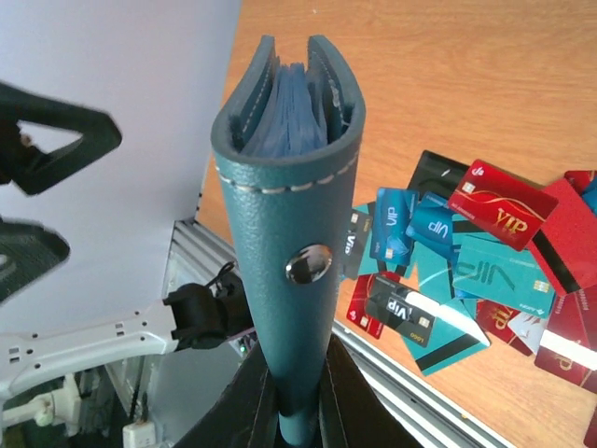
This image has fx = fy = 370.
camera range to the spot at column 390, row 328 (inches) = 17
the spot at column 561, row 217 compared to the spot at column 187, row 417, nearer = spot at column 561, row 217
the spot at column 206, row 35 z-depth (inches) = 28
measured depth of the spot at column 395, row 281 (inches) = 17
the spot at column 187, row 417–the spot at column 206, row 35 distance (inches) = 30
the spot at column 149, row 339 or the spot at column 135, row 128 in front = spot at column 149, row 339
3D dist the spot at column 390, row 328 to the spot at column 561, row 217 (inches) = 8
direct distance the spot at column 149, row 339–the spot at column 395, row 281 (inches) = 12
